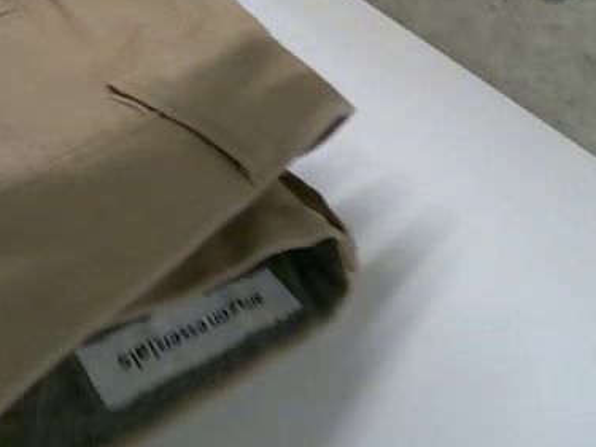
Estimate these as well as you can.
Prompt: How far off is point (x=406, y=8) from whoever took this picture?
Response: About 57 centimetres.

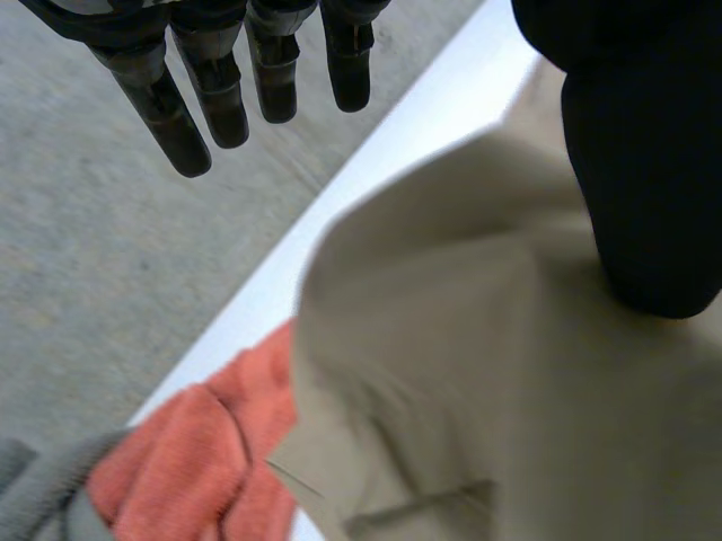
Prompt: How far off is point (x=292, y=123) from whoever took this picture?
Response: About 54 centimetres.

